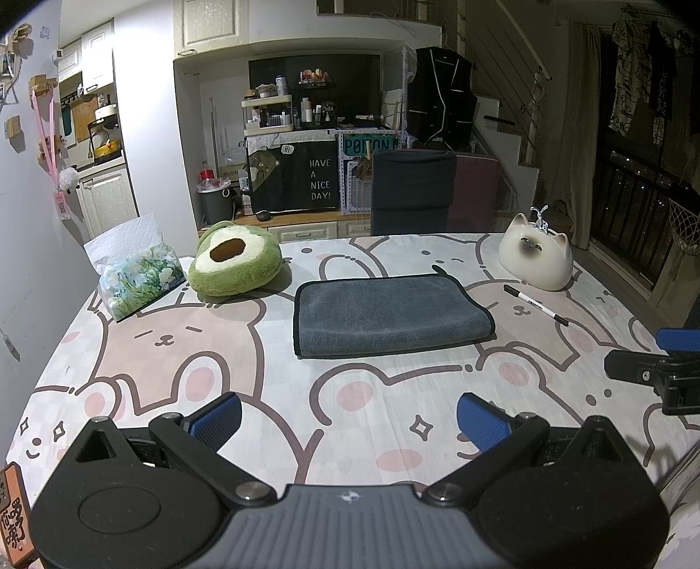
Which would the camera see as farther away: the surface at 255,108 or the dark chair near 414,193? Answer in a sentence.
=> Of the surface at 255,108 and the dark chair near 414,193, the camera is farther from the surface at 255,108.
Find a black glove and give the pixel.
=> I can't find the black glove in this picture.
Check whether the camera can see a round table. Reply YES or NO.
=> NO
